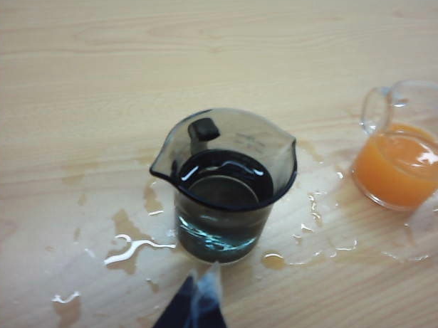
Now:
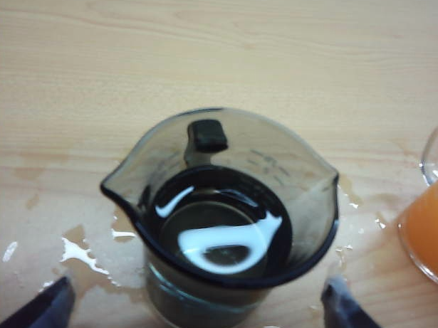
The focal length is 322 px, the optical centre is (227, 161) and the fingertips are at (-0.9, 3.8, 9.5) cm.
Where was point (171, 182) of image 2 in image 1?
[186, 164]
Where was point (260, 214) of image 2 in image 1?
[249, 176]
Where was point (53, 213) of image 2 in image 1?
[100, 204]
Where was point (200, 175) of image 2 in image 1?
[204, 157]
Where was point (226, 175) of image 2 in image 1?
[221, 154]
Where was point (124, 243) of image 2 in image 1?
[157, 216]
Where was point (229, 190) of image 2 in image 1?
[225, 165]
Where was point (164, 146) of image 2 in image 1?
[179, 141]
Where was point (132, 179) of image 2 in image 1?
[166, 164]
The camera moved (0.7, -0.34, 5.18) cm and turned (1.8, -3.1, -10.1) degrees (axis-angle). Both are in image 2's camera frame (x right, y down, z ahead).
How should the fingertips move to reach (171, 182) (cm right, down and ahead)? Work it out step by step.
In image 1: (186, 164)
Lens distortion: small
Without the rotation = (186, 164) rotated by (-1.8, 3.1, 10.1) degrees = (203, 168)
Parallax in x = 203 - 171 = 32 px
Pixels from centre = 203 - 227 = -24 px
Depth = (focal length * move right - pixels from centre * move ahead) / parallax = (322 * 0.7 - (-24) * 5.18) / 32 = (225.4 - (-124.32)) / 32 = 349.72 / 32 = 10.9 cm
Right of the camera = (x - centre x) * depth / focal length = (171 - 227) * 10.9 / 322 = -1.9 cm
Down from the camera = (y - centre y) * depth / focal length = (182 - 161) * 10.9 / 322 = 0.7 cm
Offset = (right, down, depth) - fingertips = (-1.9, 0.7, 10.9) - (-0.9, 3.8, 9.5) = (-1.0, -3.1, 1.4) cm
If I closed now, would that point be between the fingertips? no
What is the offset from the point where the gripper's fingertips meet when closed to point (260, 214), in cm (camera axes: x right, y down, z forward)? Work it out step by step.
In image 1: (249, 176)
Lens distortion: small
Without the rotation = (249, 176) rotated by (-1.8, 3.1, 10.1) degrees = (263, 191)
Parallax in y = 191 - 214 = -23 px
Pixels from centre = 191 - 161 = 30 px
Depth = (focal length * move down - pixels from centre * move ahead) / parallax = (322 * (-0.34) - 30 * 5.18) / (-23) = (-109.48 - 155.4) / (-23) = -264.88 / (-23) = 11.5 cm
Right of the camera = (x - centre x) * depth / focal length = (260 - 227) * 11.5 / 322 = 1.2 cm
Down from the camera = (y - centre y) * depth / focal length = (214 - 161) * 11.5 / 322 = 1.9 cm
Offset = (right, down, depth) - fingertips = (1.2, 1.9, 11.5) - (-0.9, 3.8, 9.5) = (2.1, -1.9, 2.0) cm
If I closed now, would that point be between the fingertips? no
